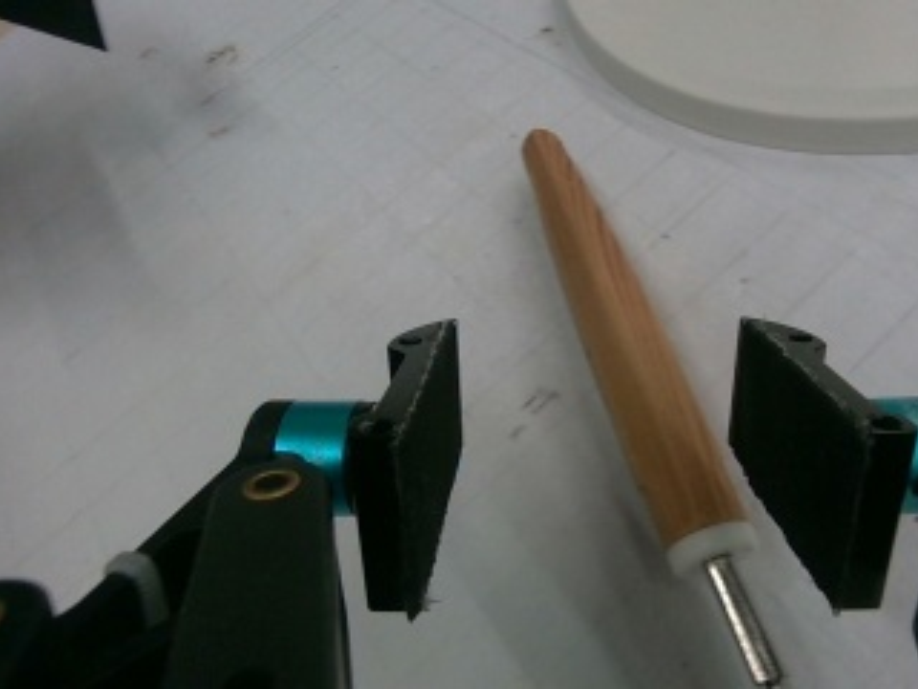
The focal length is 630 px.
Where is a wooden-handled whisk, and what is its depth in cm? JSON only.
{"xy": [629, 357], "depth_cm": 12.7}
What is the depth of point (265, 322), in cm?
19.2
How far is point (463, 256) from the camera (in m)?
0.183
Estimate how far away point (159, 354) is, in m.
0.198
